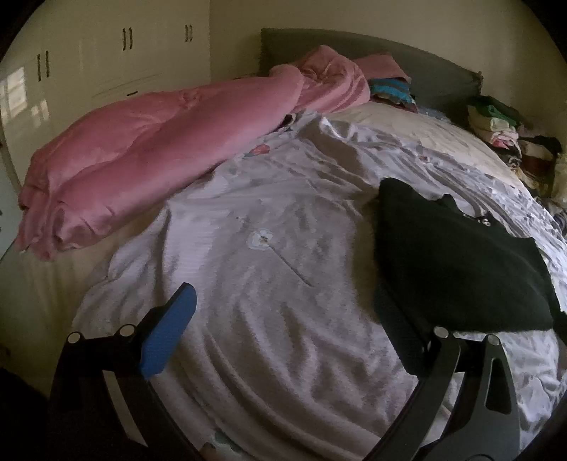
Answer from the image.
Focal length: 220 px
[request] Range to the spot at (312, 256)?
A. 141 mm B. 248 mm C. 438 mm D. 80 mm
[reply] B
[request] Camera-to-spot at (201, 92) range?
A. 621 mm B. 890 mm C. 302 mm D. 433 mm
[reply] A
[request] Say the depth of the spot at (293, 41).
A. 6956 mm B. 15219 mm C. 1453 mm D. 3180 mm
[reply] C
[request] Depth reading at the spot at (209, 374)?
A. 51 mm B. 136 mm C. 83 mm D. 31 mm
[reply] B
